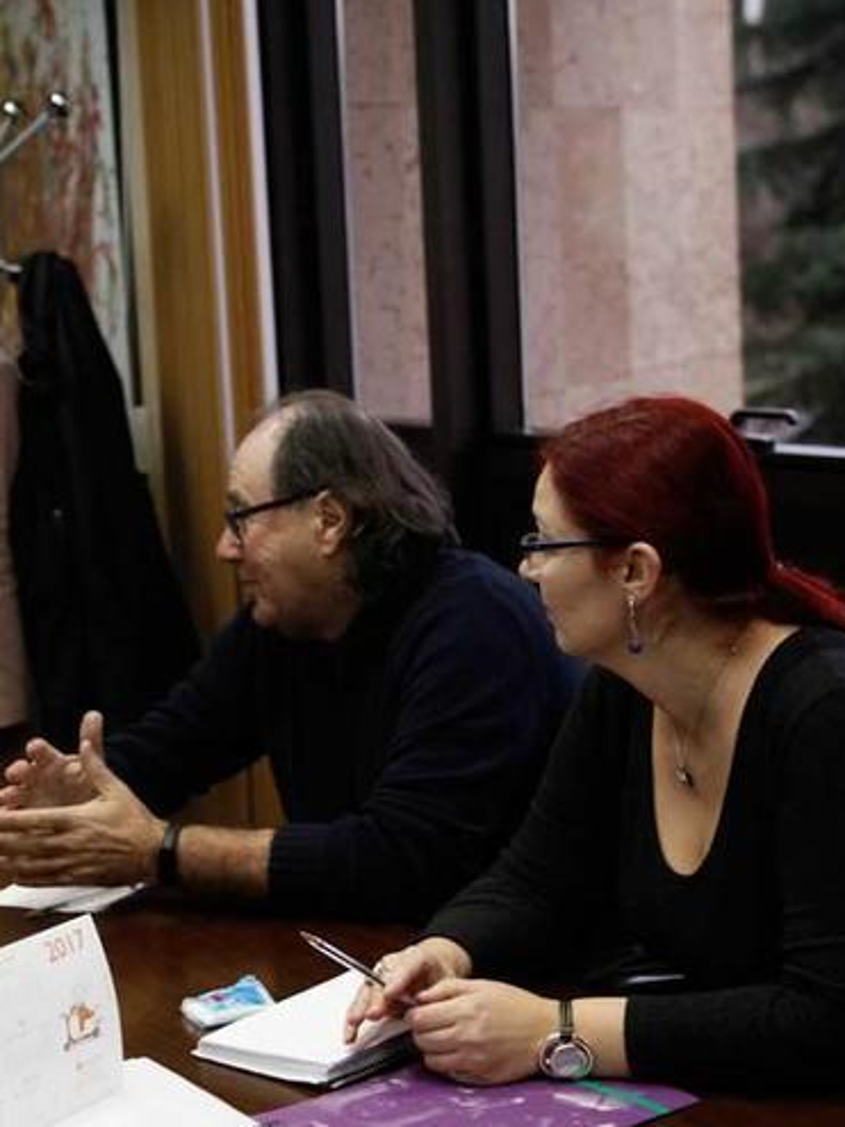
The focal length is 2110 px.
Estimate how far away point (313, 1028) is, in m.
1.729
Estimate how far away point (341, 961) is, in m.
1.881
